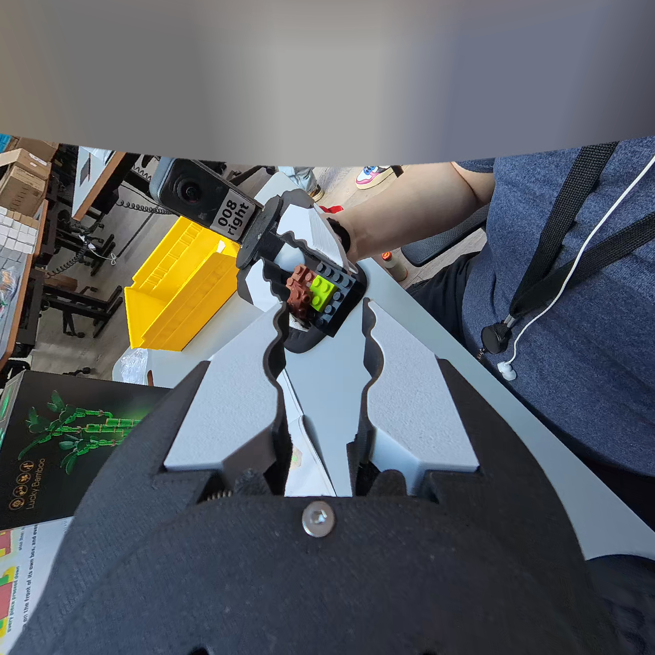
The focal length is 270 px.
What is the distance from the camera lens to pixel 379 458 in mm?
71

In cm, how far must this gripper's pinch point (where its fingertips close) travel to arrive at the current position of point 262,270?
7.8

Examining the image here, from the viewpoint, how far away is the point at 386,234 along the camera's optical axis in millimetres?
337

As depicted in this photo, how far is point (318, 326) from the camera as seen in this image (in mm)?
145

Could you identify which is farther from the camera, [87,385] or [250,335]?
[87,385]

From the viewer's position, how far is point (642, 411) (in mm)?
205

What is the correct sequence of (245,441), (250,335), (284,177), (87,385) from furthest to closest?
(284,177)
(87,385)
(250,335)
(245,441)

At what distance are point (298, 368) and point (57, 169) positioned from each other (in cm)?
573.6

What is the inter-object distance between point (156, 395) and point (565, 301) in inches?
23.92

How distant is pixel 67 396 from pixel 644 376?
25.17 inches

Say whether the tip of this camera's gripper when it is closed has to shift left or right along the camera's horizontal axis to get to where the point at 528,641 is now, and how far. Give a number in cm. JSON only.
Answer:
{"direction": "right", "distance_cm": 2.8}

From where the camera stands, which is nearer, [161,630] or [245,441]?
[161,630]

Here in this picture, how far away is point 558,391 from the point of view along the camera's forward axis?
25.4cm

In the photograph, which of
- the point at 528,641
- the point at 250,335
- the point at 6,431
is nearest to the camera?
the point at 528,641

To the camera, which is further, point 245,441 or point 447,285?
point 447,285

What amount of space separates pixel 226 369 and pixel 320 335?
1.166 feet

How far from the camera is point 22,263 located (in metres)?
2.330

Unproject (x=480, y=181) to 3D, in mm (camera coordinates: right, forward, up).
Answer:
(187, 336, 179)

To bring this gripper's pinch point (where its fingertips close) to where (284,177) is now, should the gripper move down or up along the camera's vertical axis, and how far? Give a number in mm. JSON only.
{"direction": "up", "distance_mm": 334}

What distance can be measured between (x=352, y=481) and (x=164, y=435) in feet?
1.091

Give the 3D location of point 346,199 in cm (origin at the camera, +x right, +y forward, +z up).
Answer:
(10.8, 156.2, 72.6)

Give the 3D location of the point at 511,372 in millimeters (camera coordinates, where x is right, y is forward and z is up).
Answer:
(192, 287, -47)

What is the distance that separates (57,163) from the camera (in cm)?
436.5

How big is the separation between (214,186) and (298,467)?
0.366 meters

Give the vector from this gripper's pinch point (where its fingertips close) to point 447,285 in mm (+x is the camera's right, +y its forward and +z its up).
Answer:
(216, 342, 61)

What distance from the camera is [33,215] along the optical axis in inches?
121.57

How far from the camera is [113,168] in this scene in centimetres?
129.3
